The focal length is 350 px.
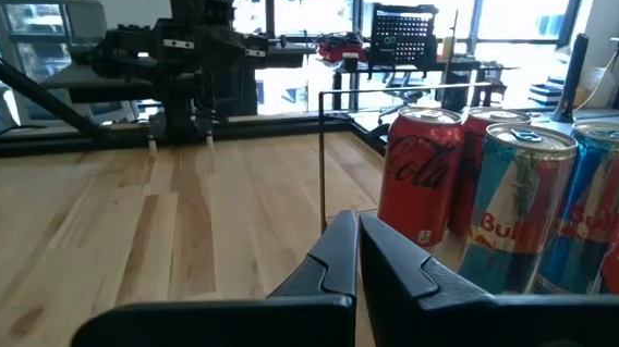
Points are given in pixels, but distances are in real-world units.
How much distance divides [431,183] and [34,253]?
0.42m

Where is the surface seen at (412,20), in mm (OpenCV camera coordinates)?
(697, -1038, 2325)

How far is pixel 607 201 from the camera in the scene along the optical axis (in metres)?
0.21

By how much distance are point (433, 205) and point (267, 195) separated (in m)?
0.28

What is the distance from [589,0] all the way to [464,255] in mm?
5559

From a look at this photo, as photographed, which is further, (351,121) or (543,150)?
(351,121)

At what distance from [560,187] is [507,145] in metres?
0.04

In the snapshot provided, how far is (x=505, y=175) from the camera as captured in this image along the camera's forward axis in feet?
0.68

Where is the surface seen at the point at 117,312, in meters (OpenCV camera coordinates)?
(-0.019, 0.014, 0.036)

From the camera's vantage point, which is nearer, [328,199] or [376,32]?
[328,199]

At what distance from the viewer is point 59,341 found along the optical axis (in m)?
0.30

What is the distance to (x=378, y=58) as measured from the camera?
2385 mm

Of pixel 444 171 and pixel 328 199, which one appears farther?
pixel 328 199

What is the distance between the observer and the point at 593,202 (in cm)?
21.9

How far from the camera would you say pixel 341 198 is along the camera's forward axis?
0.52 m

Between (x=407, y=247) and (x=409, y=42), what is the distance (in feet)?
8.46

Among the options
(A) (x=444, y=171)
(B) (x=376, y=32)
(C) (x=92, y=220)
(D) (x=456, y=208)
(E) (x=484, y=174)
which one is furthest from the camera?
(B) (x=376, y=32)

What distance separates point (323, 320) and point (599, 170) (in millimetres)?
256

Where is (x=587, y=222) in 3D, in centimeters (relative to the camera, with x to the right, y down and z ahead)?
(18.7, 3.3, 22.5)

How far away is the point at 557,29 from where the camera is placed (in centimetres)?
440.9

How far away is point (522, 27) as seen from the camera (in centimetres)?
432.7

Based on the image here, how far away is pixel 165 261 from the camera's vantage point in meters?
0.39

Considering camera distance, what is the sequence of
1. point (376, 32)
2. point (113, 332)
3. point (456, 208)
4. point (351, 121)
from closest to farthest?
point (113, 332) → point (456, 208) → point (351, 121) → point (376, 32)
